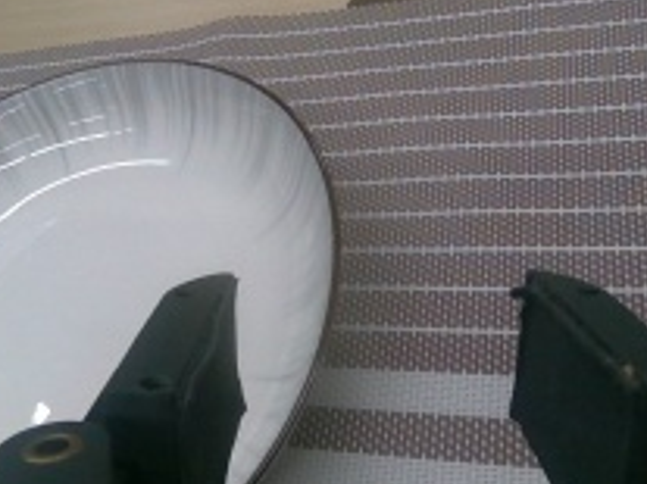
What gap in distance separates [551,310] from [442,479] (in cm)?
8.5

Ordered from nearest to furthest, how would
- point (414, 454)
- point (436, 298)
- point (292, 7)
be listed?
point (414, 454)
point (436, 298)
point (292, 7)

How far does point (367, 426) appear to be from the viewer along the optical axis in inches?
6.87

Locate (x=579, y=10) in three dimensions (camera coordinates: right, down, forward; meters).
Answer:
(0.090, -0.081, 0.242)

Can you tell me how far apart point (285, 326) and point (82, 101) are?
0.386 ft

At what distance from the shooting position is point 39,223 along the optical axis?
0.793 feet

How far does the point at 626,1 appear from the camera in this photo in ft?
0.782

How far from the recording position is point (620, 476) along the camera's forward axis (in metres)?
0.073

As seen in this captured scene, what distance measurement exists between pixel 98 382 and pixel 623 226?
0.159 m

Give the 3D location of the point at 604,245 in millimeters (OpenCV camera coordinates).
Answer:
(77, 1, 187)

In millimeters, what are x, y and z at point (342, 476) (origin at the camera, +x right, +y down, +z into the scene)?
(5, 59, 168)

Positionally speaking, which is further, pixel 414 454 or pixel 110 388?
pixel 414 454

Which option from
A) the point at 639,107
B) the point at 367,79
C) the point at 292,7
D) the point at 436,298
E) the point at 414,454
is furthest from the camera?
the point at 292,7

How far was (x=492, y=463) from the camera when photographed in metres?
0.161

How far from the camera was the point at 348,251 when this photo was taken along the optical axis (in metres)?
0.208

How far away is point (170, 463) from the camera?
0.234ft

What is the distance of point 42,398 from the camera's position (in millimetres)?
206

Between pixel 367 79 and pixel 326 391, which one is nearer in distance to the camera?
pixel 326 391

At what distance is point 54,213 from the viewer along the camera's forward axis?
24.2 centimetres

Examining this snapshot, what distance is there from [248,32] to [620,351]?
240 mm

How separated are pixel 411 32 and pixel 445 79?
3.0 cm

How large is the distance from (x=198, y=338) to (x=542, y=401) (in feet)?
0.158

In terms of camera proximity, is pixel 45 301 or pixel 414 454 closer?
pixel 414 454
